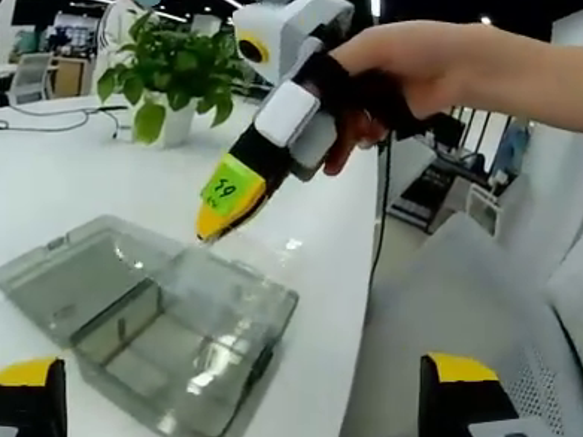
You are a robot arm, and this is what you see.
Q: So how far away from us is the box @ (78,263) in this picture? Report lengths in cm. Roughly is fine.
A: 24 cm
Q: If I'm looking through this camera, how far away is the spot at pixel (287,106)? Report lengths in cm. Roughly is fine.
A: 15 cm
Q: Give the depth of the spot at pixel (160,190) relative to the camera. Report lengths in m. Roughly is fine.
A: 0.48 m
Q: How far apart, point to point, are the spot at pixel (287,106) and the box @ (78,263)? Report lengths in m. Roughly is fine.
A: 0.24 m
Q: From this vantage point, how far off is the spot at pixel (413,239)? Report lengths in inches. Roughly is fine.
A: 112 in
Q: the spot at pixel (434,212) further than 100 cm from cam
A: Yes
